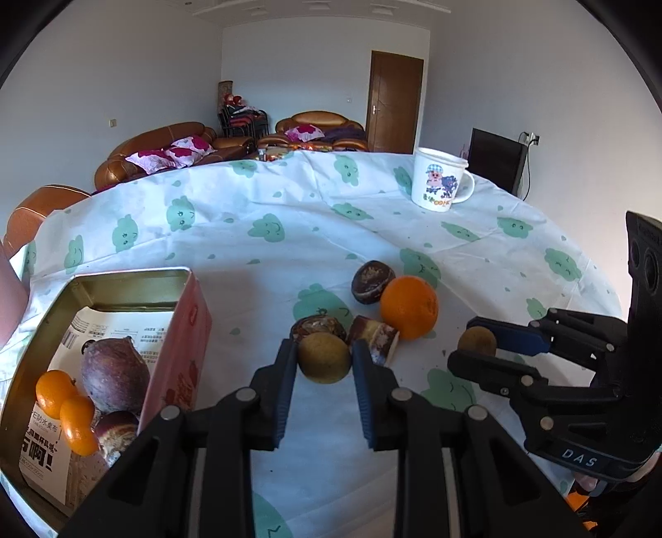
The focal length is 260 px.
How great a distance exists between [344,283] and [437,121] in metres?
3.878

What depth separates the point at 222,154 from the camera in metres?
2.521

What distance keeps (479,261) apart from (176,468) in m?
0.341

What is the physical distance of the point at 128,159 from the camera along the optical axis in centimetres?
163.5

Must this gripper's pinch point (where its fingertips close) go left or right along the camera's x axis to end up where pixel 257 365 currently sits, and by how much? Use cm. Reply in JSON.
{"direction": "left", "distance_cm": 4.4}

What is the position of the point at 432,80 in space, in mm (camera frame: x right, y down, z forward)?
(1707, -3193, 2739)

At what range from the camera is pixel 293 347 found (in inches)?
4.42

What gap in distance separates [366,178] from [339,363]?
1.271ft

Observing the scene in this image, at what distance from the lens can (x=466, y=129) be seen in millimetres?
2115

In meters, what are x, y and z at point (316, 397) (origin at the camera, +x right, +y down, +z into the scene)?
(-0.004, 0.070, 0.144)

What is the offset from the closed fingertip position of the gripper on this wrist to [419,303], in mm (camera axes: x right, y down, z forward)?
(66, -20, 35)

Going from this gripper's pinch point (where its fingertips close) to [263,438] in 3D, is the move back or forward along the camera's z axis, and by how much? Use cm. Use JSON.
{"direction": "back", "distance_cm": 6.6}

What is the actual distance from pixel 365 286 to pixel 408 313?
0.048m

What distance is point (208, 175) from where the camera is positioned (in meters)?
0.329

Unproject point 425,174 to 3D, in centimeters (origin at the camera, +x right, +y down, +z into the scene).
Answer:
(16.5, -17.9, 36.4)

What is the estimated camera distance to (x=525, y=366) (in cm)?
9.3

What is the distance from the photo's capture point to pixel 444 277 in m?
0.241

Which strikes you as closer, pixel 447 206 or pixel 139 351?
pixel 139 351

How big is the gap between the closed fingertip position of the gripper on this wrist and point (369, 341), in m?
0.031

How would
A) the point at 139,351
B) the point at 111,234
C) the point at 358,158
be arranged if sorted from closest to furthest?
the point at 139,351 < the point at 111,234 < the point at 358,158

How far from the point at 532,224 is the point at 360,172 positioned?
320 mm

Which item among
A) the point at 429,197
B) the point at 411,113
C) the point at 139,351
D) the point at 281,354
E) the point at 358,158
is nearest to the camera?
the point at 281,354

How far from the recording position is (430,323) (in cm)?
16.9

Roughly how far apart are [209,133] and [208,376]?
12.729 ft

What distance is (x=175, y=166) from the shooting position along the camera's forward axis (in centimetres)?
192.8

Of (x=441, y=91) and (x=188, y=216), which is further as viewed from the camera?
(x=441, y=91)

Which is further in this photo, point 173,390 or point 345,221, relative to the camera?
point 345,221
